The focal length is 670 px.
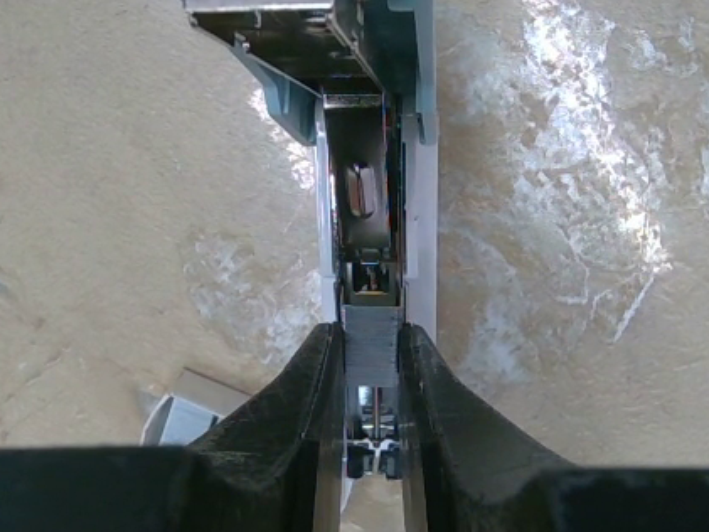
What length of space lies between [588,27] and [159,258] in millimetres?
125

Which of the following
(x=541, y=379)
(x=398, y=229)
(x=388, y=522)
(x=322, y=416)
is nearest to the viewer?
(x=322, y=416)

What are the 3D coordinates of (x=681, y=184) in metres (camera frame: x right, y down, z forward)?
(0.080, -0.020, 0.158)

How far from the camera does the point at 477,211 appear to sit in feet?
0.550

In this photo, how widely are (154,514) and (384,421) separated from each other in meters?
0.131

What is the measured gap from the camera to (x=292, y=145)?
0.168m

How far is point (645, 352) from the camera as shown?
17.6 cm

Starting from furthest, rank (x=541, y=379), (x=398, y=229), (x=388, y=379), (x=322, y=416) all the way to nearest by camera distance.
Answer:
1. (x=541, y=379)
2. (x=388, y=379)
3. (x=398, y=229)
4. (x=322, y=416)

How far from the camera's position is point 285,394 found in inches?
3.96

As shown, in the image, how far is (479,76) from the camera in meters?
0.155

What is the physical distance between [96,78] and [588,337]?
14.4cm

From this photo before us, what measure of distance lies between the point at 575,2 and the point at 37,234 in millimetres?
152

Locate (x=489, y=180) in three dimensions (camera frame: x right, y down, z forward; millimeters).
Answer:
(34, -21, 164)

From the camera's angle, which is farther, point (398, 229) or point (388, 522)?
point (388, 522)

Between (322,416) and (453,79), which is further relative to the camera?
(453,79)

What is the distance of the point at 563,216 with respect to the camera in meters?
0.165

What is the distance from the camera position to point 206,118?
168 mm

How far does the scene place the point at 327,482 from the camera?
0.292 feet

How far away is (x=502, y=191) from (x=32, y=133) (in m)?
0.123

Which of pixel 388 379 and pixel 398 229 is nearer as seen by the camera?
pixel 398 229

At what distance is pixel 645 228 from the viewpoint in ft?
0.536

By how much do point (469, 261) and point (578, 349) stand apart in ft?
0.129

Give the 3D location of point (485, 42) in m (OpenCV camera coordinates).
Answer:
(0.031, -0.052, 0.152)
